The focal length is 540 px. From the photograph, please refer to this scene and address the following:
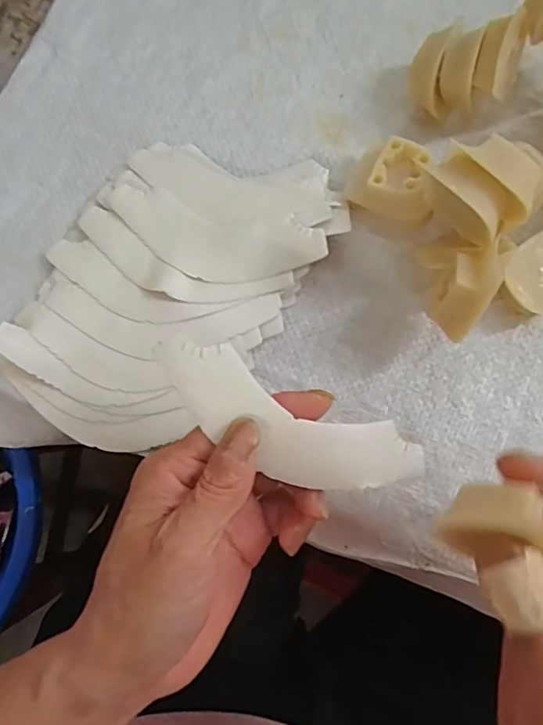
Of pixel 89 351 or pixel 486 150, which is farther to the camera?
pixel 89 351

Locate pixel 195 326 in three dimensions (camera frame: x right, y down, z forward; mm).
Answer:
(-39, -18, 277)

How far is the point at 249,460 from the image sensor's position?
20.3cm

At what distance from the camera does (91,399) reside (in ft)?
0.901

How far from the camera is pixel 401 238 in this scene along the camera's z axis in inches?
11.66

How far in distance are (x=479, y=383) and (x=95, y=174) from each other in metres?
0.243

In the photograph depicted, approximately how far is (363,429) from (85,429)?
0.144m

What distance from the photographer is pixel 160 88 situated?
0.320 m

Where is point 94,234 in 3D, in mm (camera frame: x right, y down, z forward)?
(-96, -69, 291)

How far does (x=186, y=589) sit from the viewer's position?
0.617ft

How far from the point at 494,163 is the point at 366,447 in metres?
0.135

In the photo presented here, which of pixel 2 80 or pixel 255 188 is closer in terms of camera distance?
pixel 255 188

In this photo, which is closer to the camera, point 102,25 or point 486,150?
point 486,150

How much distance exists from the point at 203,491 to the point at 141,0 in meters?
0.305

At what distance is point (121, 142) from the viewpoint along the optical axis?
1.022ft

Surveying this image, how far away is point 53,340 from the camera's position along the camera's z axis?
277 mm

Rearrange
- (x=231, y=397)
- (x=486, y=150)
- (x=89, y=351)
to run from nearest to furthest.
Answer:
(x=231, y=397), (x=486, y=150), (x=89, y=351)

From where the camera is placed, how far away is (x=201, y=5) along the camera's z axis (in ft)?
1.084

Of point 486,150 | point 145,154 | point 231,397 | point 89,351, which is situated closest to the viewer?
point 231,397

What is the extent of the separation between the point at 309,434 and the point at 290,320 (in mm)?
88

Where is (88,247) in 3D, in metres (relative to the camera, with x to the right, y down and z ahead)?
(-0.099, -0.062, 0.290)

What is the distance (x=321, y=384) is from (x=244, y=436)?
8.8 cm

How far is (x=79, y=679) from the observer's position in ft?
0.634
